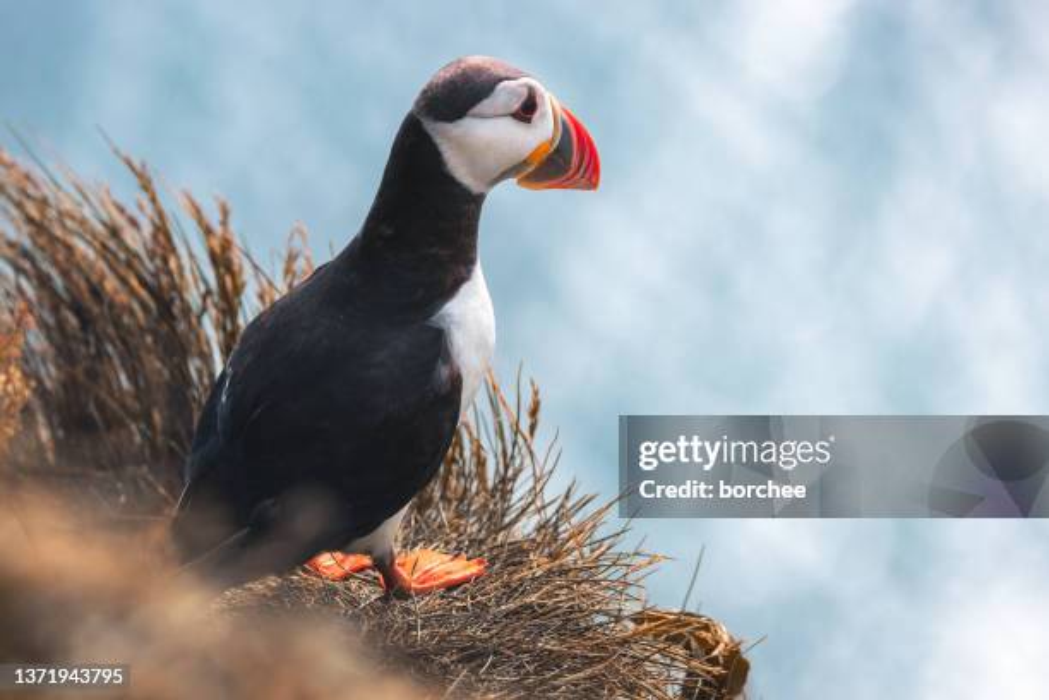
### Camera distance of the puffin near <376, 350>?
It's 31 inches away.

